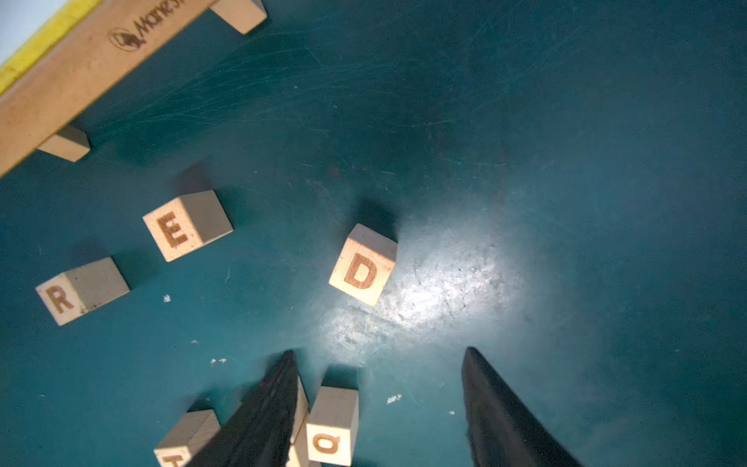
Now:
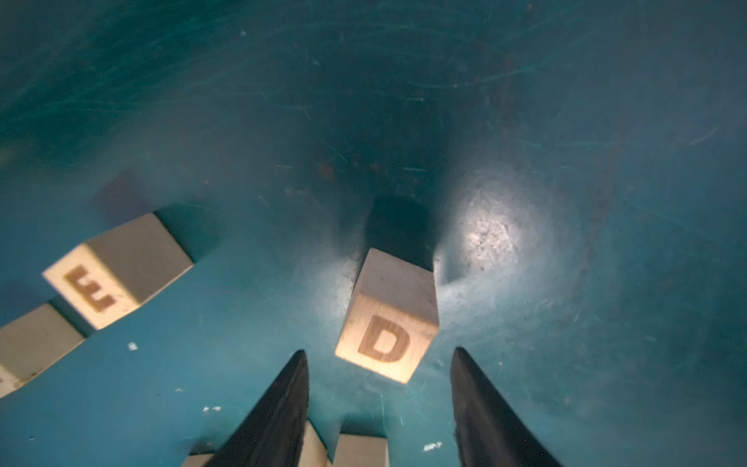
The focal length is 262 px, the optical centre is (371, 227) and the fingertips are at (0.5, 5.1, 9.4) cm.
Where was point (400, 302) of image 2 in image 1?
[372, 246]
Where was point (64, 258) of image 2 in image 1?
[161, 207]
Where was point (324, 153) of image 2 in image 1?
[334, 158]
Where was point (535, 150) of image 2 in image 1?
[458, 166]
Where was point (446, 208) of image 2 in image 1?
[406, 198]
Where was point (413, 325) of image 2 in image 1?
[379, 261]
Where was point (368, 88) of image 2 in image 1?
[364, 123]
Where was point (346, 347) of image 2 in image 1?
[337, 277]
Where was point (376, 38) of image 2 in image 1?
[370, 97]
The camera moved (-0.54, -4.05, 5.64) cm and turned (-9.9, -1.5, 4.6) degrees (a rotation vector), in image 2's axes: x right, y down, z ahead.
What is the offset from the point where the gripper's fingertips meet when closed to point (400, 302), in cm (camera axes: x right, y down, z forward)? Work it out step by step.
Match in image 1: (372, 246)
Lens distortion: small
Corrected for the turn = (372, 246) rotated by (9.9, 1.5, -4.6) degrees = (379, 200)
Parallax in y = 200 - 302 = -102 px
Pixels from centre = 200 - 227 = -27 px
Depth = (focal length * move down - pixels from centre * move ahead) / parallax = (262 * (-4.05) - (-27) * 5.64) / (-102) = (-1061.1 - (-152.28)) / (-102) = -908.82 / (-102) = 8.9 cm
Right of the camera = (x - centre x) * depth / focal length = (400 - 371) * 8.9 / 262 = 1.0 cm
Down from the camera = (y - centre y) * depth / focal length = (302 - 227) * 8.9 / 262 = 2.5 cm
Offset = (right, down, depth) - fingertips = (1.0, 2.5, 8.9) - (0.5, 5.1, 9.4) = (0.5, -2.6, -0.5) cm
Between the fingers? no
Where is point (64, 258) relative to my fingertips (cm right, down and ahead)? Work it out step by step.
Match in image 1: (161, 207)
Lens distortion: small
Corrected for the turn = (161, 207) rotated by (9.9, 1.5, -4.6) degrees = (165, 178)
Parallax in x = 165 - 64 = 101 px
Pixels from centre = 165 - 371 = -206 px
Depth = (focal length * move right - pixels from centre * move ahead) / parallax = (262 * (-0.54) - (-206) * 5.64) / 101 = (-141.48 - (-1161.84)) / 101 = 1020.36 / 101 = 10.1 cm
Right of the camera = (x - centre x) * depth / focal length = (64 - 371) * 10.1 / 262 = -11.8 cm
Down from the camera = (y - centre y) * depth / focal length = (258 - 227) * 10.1 / 262 = 1.2 cm
Offset = (right, down, depth) - fingertips = (-11.8, 1.2, 10.1) - (0.5, 5.1, 9.4) = (-12.3, -3.9, 0.7) cm
Between the fingers? no
